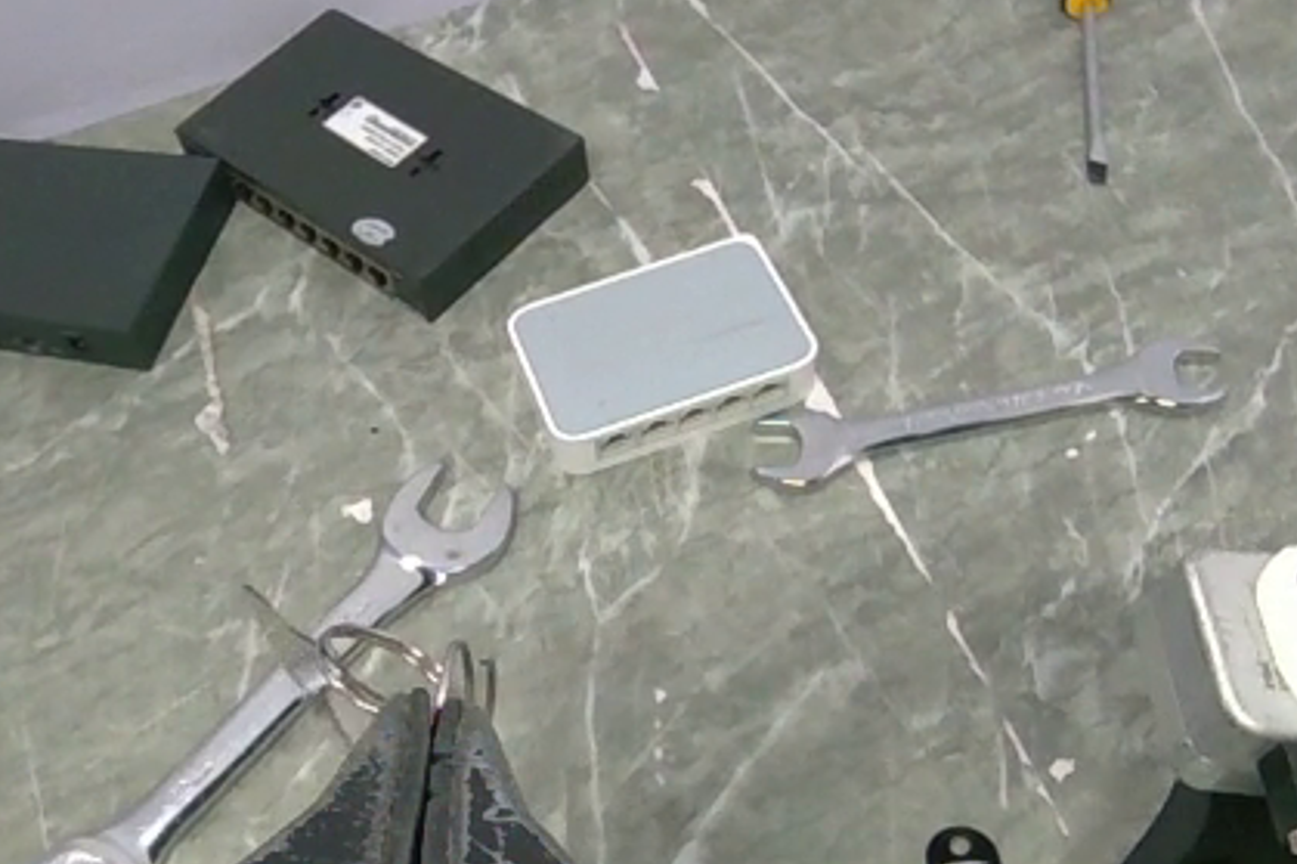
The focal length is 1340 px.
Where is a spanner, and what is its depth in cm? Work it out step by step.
Pixel: (1153, 385)
Edges: (796, 449), (1183, 376)
Span in the image = √((1183 − 796)² + (449 − 376)²) = 394 px
Real span ≈ 14.1 cm
Distance = focal length × real span ÷ span in the image = 1340 × 14.1 ÷ 394 = 48.0 cm
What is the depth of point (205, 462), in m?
0.528
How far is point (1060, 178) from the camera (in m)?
0.542
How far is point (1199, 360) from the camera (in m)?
0.486
